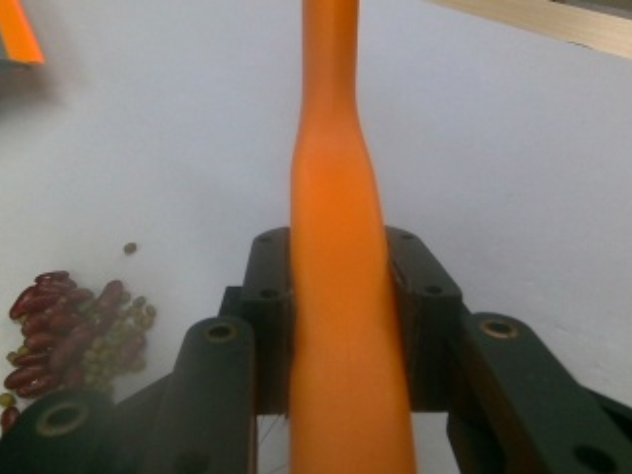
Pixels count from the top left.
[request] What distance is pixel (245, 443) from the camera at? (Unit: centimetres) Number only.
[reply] 4.9
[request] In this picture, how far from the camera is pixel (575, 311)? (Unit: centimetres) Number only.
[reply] 18.2
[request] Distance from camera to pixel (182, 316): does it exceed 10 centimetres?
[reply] yes
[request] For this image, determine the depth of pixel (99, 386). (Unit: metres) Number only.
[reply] 0.155
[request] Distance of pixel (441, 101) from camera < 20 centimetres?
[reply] no
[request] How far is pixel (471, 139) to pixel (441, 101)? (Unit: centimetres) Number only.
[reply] 3.5
